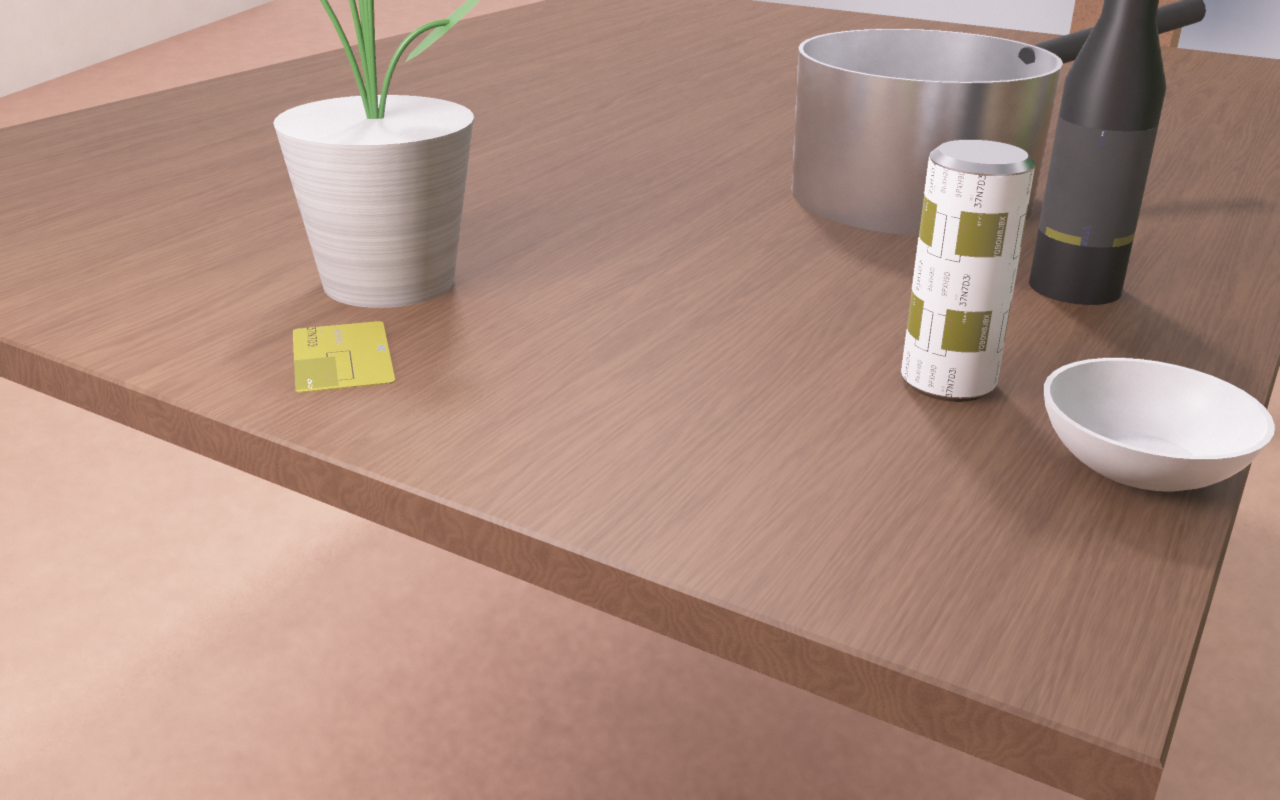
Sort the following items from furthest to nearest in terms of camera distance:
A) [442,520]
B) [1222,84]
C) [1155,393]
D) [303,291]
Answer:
1. [1222,84]
2. [303,291]
3. [1155,393]
4. [442,520]

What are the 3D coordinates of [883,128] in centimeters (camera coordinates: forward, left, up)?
(87.1, -17.7, 19.7)

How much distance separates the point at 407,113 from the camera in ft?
2.50

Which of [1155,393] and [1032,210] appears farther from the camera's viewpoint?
[1032,210]

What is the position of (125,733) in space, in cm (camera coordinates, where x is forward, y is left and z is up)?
(128.3, 54.9, -35.6)

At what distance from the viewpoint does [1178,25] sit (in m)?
1.00

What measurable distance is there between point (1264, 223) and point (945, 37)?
295 mm

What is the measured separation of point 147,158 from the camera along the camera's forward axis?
3.428 feet

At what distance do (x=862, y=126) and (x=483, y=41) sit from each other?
77.7 cm

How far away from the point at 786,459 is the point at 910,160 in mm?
362

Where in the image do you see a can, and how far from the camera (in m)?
(966, 268), 0.622 m

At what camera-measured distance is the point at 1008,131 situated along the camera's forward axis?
34.31 inches

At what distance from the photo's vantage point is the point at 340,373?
67.8 centimetres

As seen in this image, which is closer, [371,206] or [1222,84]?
[371,206]

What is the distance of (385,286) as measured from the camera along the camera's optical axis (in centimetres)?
75.5

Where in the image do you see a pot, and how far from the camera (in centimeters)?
(902, 121), 86.4 centimeters

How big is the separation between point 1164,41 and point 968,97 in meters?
1.07

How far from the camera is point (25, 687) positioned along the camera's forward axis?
4.409 feet

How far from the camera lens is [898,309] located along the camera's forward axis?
77.5cm
